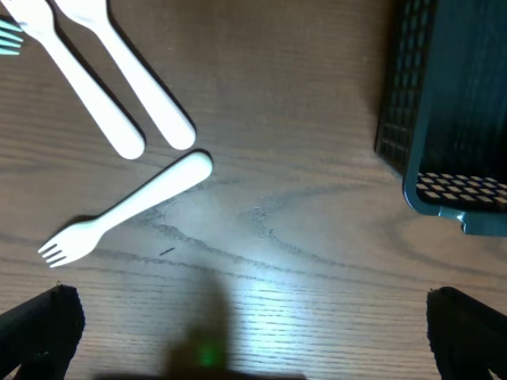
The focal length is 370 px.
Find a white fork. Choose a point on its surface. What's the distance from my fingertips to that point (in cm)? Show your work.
Where the fingertips would meet: pixel (245, 306), depth ≈ 9.5 cm
White fork: pixel (75, 241), depth ≈ 29.6 cm
Forward = object depth - fingertip depth = 29.6 - 9.5 = 20.1 cm
Right of the fingertips ≈ -13.8 cm
Down from the fingertips ≈ 1.9 cm
Straight-line distance = sqrt(forward^2 + right^2 + down^2) = sqrt(20.1^2 + (-13.8)^2 + 1.9^2) = 24.5 cm
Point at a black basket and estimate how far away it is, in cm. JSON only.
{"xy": [492, 141], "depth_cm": 29.7}
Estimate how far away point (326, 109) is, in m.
0.288
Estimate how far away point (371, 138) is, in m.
0.296
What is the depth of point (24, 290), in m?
0.308
